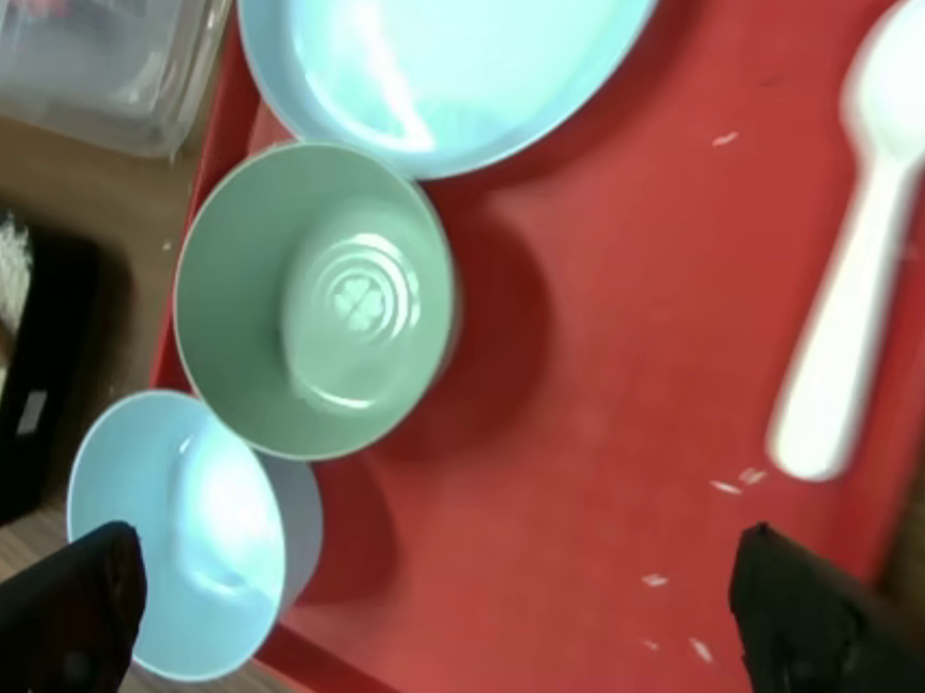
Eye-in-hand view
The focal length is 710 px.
Does the white spoon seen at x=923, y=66 appear on the right-hand side relative to the gripper? Reply YES or NO.
=> YES
Test item: indicate whether the red tray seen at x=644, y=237 is located left or right of the gripper.
=> Easy: right.
How far must the end effector move forward until its tips are level with the white spoon?
=> About 15.7 centimeters along the axis.
